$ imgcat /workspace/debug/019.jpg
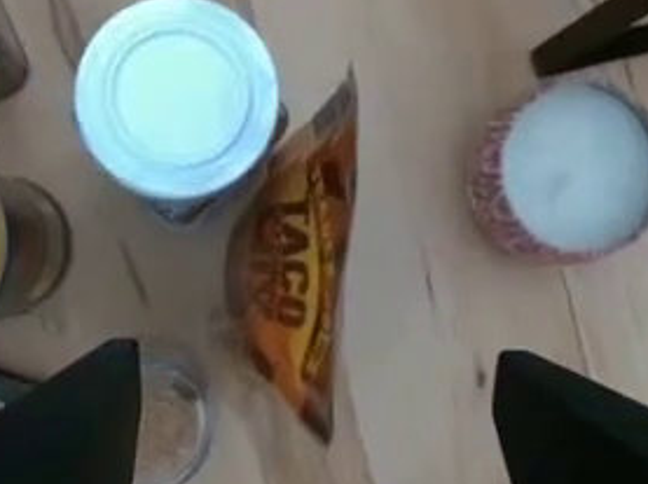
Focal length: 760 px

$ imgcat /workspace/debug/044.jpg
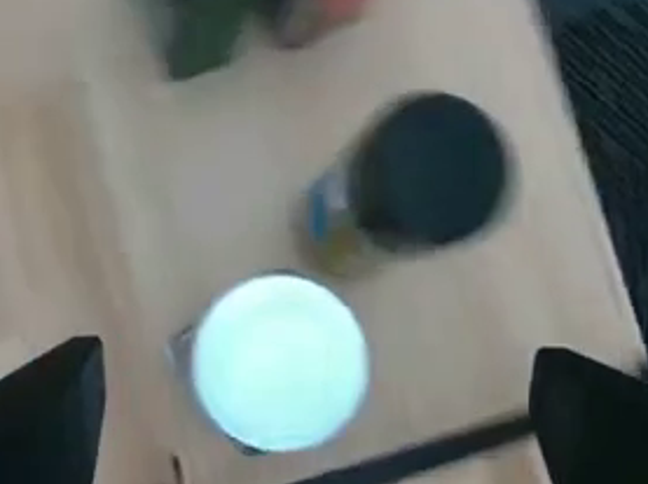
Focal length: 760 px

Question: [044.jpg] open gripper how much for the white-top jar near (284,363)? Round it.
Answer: 5 centimeters

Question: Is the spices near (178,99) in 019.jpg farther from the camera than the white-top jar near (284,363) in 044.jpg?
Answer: no

